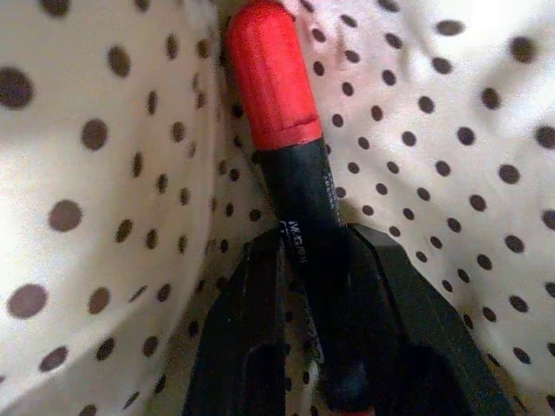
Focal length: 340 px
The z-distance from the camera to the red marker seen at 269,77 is 0.081 m.
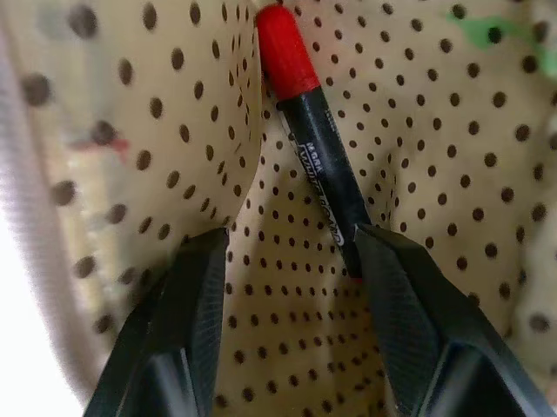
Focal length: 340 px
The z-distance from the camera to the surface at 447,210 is 0.110 m.
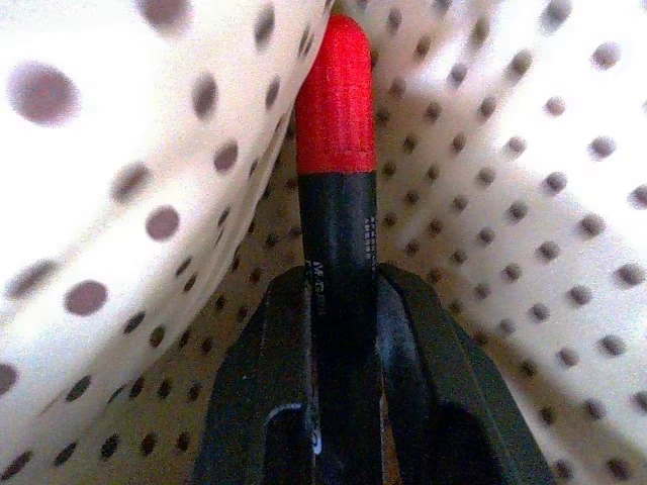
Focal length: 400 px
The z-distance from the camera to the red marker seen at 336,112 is 0.083 m.
